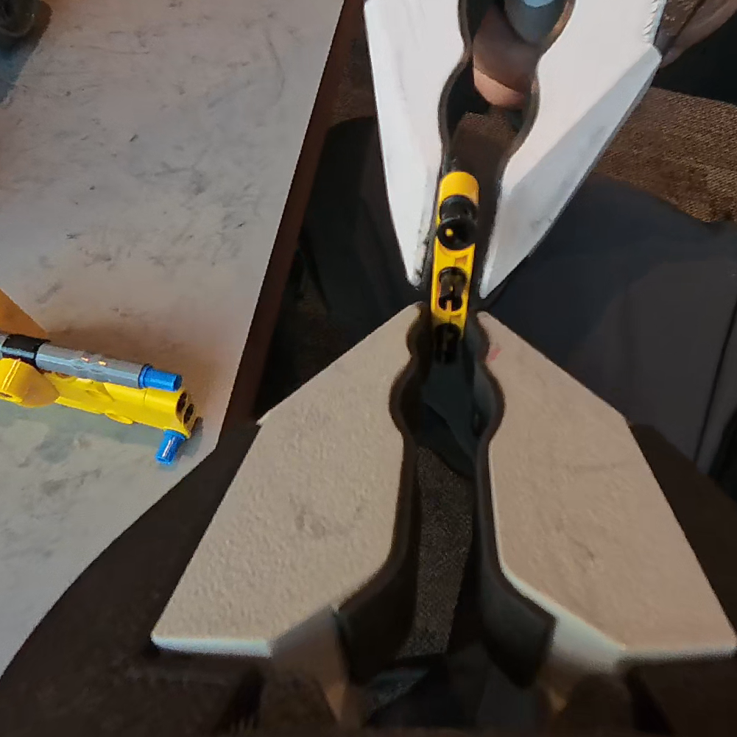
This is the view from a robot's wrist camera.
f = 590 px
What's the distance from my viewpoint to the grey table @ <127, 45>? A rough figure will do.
About 9 inches.
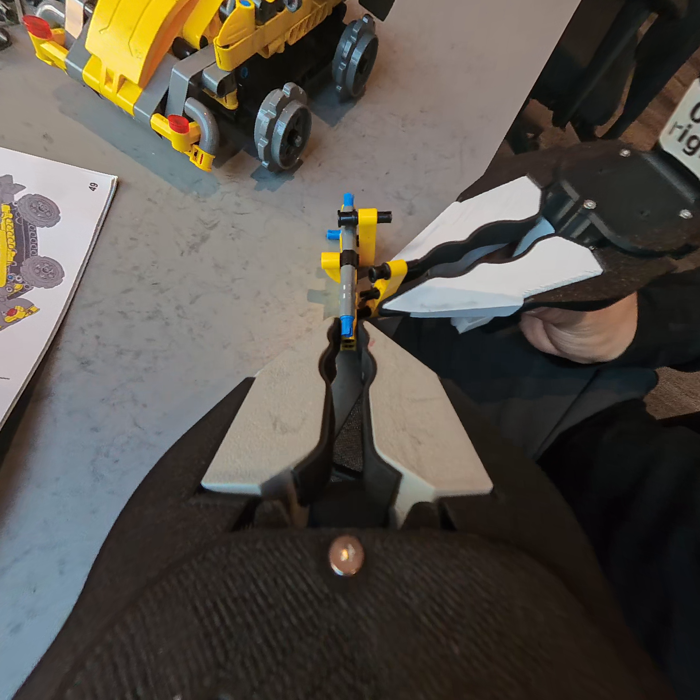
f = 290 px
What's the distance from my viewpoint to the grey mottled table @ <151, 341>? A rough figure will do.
About 5 inches.
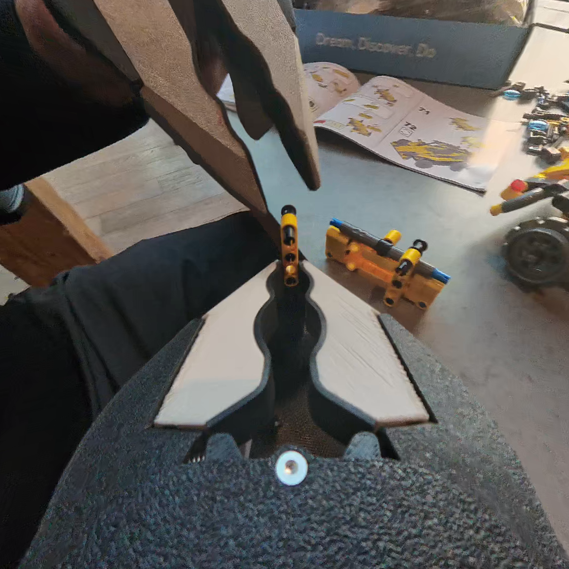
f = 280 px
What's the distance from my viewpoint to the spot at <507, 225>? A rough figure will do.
About 8 inches.
